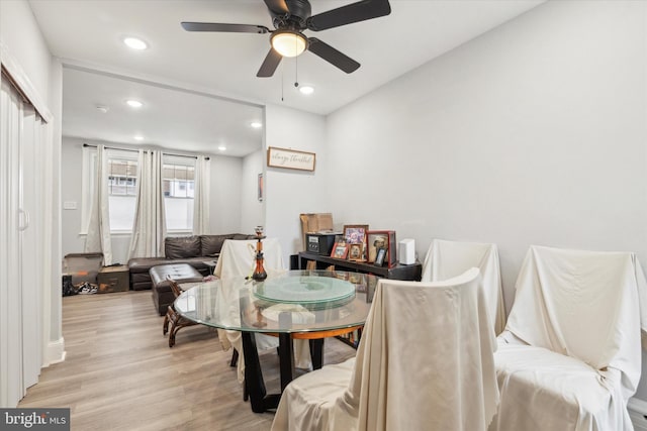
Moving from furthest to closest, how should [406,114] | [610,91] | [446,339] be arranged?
[406,114], [610,91], [446,339]

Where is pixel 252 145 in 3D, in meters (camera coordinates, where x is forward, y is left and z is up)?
(5.77, 1.38, 1.35)

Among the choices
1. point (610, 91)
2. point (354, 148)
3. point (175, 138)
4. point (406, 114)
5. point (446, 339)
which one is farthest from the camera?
point (175, 138)

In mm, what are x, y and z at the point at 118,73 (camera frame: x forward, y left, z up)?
(2797, 1923, 1339)

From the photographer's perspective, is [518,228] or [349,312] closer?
[349,312]

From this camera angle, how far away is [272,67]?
2.18 meters

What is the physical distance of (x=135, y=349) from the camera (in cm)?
274

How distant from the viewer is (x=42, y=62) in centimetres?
230

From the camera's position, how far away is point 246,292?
1.89 m

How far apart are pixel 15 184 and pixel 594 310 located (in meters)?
3.39

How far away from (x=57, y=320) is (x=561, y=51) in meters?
4.26

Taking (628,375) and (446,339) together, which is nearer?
(446,339)

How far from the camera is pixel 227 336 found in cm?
220

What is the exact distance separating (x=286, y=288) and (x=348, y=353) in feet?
3.98

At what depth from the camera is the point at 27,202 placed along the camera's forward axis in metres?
2.06

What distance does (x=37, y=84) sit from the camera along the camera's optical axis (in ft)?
7.14

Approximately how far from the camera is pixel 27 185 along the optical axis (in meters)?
2.06

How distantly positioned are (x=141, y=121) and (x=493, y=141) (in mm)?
4594

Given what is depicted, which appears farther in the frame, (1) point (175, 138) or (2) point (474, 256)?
(1) point (175, 138)

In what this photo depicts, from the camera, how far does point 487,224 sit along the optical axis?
7.26 feet

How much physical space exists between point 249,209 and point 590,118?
18.9ft

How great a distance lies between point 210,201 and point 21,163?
4.65m

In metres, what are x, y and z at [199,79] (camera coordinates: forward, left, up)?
(2.99, 1.24, 1.37)
